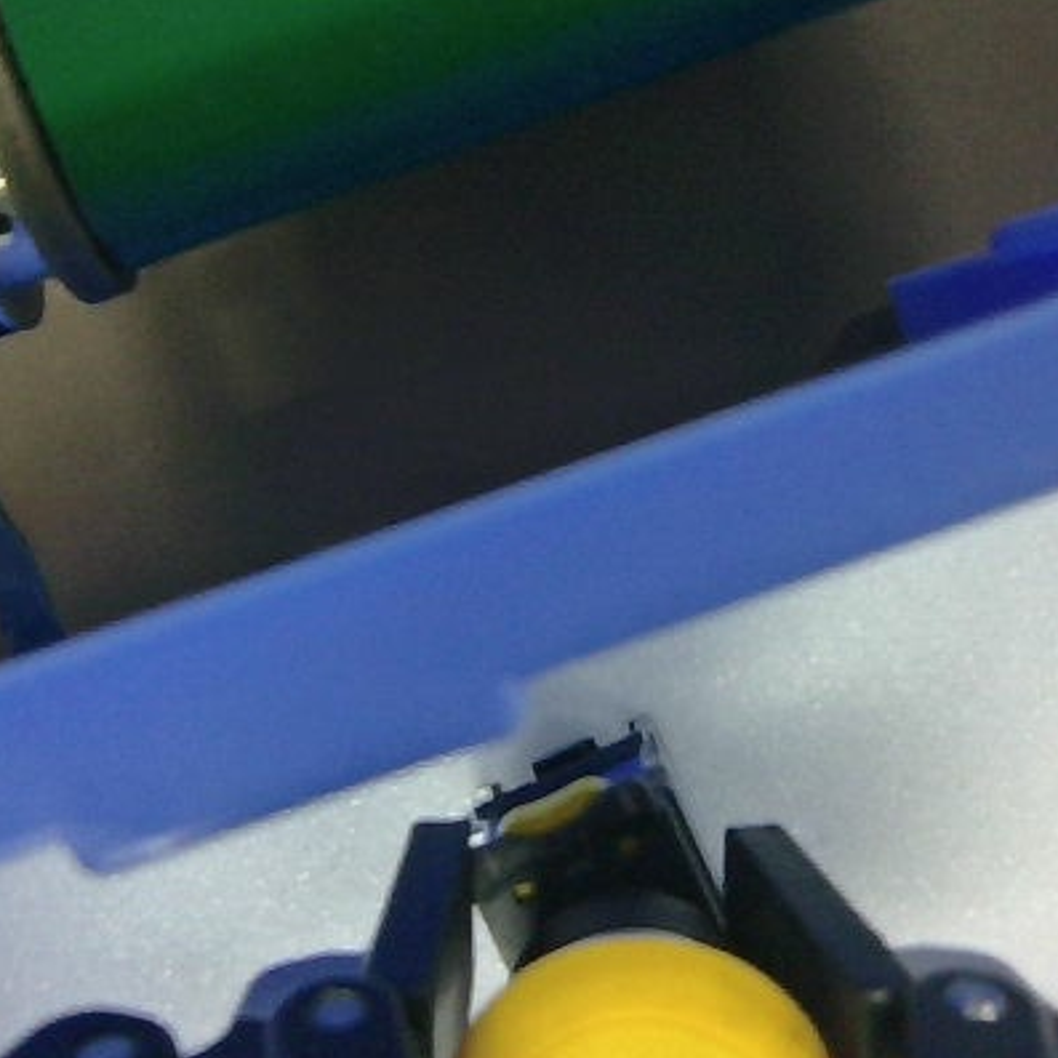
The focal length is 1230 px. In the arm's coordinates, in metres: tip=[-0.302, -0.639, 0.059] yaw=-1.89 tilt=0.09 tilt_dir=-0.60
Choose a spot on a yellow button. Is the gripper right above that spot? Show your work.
Yellow button: at (643, 1006)
Going straight down, the gripper lands at: (572, 781)
Offset right in the picture ≈ -0.001 m
Offset up in the picture ≈ 0.009 m (measured parallel to the ground, though from here the point appears below the landing spot)
Picture right, in the arm's axes = (cos(yaw), sin(yaw)) = (cos(-1.89), sin(-1.89)) = (-0.314, -0.949)
Picture up, in the arm's axes = (-sin(yaw), cos(yaw)) = (0.949, -0.314)
Move = offset right × picture right + offset up × picture up = -0.001 × (-0.314, -0.949) + 0.009 × (0.949, -0.314) = (0.009, -0.002) m
Target = tip + move = (-0.302, -0.639) + (0.009, -0.002) = (-0.293, -0.641) m
Distance to move = √(0.009² + (-0.002)²) = 0.009 m
Lined up (within 0.02 m)? 0.009 < 0.02, so yes
